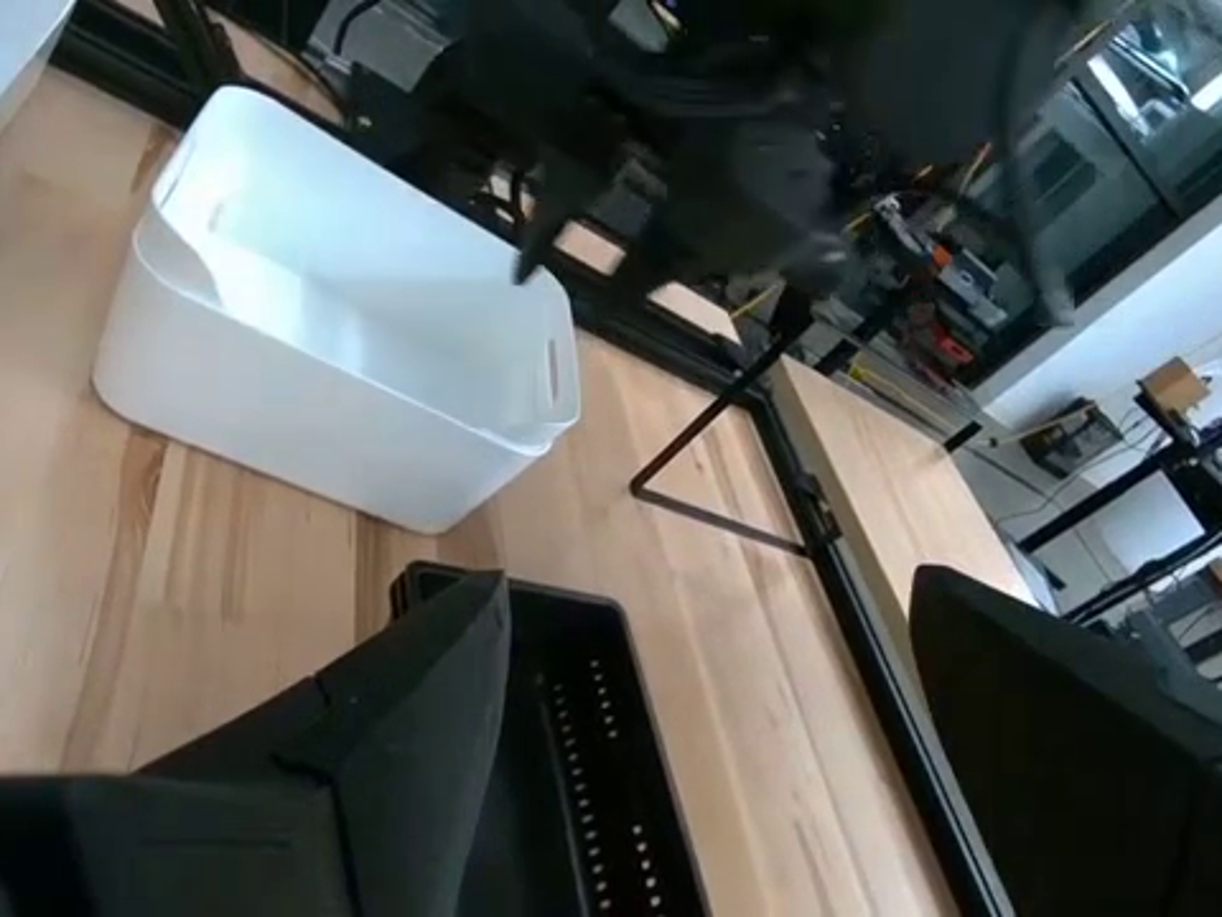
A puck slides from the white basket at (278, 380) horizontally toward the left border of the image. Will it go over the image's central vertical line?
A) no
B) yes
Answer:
A
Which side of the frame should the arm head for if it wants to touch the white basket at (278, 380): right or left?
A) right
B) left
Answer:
B
